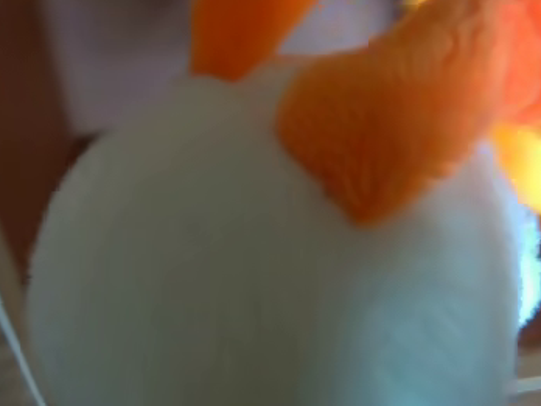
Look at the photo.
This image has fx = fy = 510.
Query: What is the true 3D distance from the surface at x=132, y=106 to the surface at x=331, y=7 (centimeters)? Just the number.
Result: 8.3
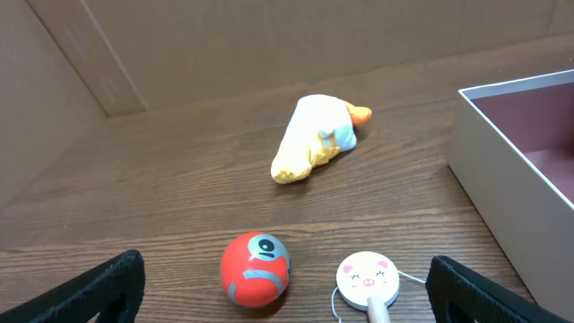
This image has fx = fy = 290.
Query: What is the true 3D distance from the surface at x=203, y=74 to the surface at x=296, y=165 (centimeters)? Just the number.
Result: 37.9
